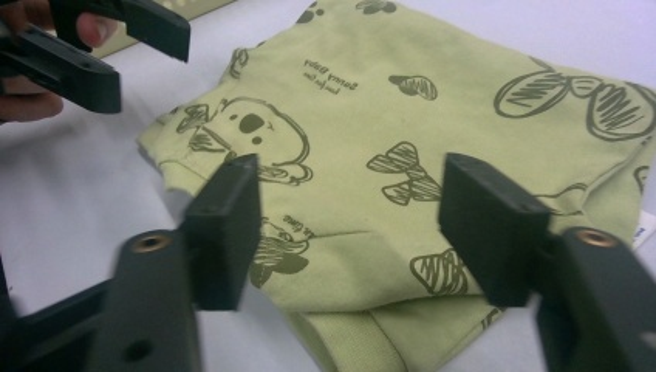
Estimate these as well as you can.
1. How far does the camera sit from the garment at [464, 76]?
It's roughly 221 millimeters from the lens.
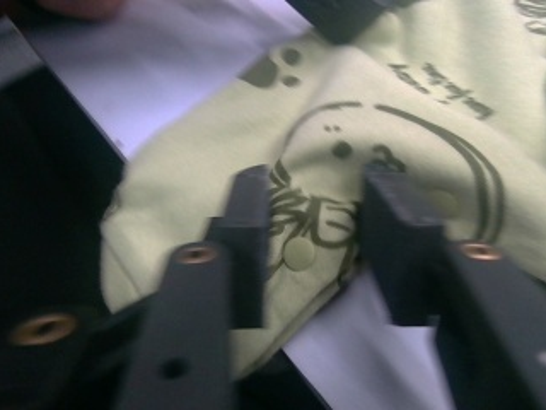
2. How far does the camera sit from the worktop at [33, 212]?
It's roughly 139 millimeters from the lens.
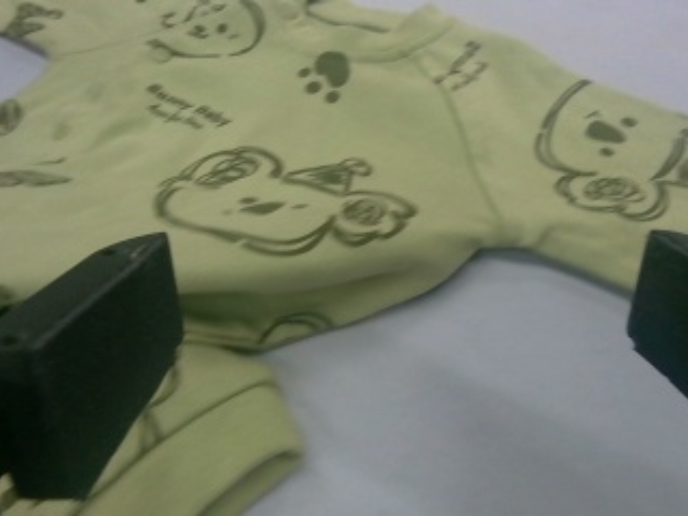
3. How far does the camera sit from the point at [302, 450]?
It's roughly 135 millimeters from the lens.
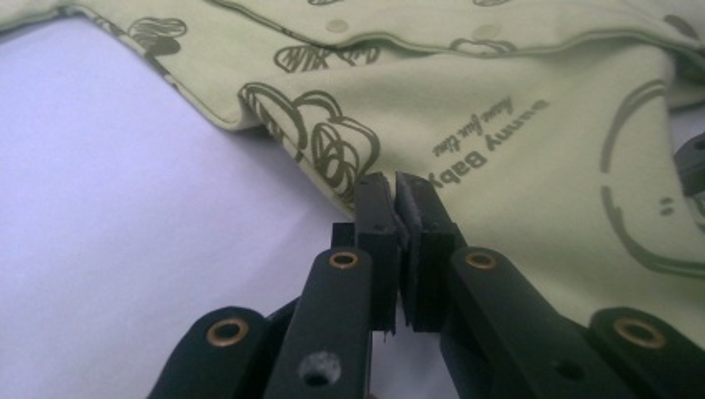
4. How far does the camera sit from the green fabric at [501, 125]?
It's roughly 116 millimeters from the lens.
